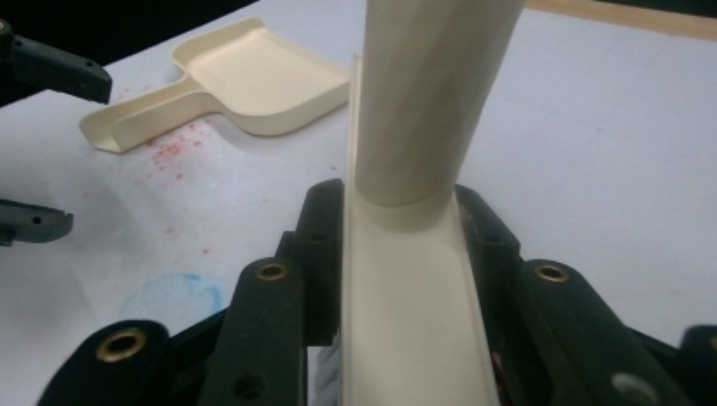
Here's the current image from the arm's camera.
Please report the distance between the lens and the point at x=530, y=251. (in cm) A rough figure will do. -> Approximately 17 centimetres
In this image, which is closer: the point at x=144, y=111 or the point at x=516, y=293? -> The point at x=516, y=293
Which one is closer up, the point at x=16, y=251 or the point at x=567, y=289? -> The point at x=567, y=289
